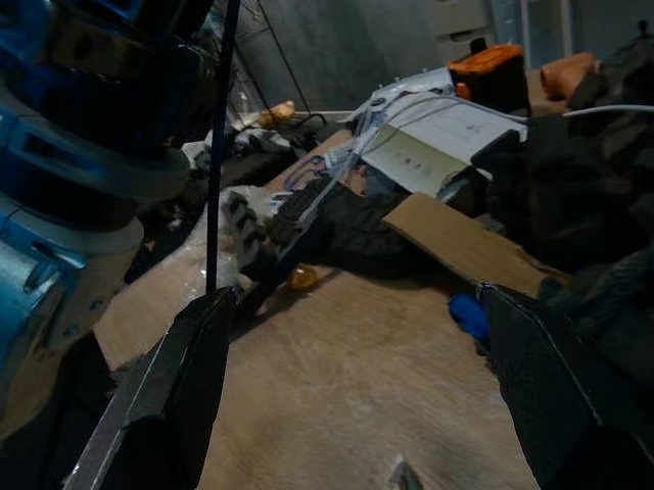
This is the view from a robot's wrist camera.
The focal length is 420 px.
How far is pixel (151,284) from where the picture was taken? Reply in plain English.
The camera is 53.9 centimetres from pixel (151,284).

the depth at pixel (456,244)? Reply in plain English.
Somewhere near 29.1 centimetres.

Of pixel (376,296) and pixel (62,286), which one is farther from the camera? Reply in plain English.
The more distant is pixel (376,296).

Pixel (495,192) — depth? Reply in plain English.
Roughly 28.0 centimetres.

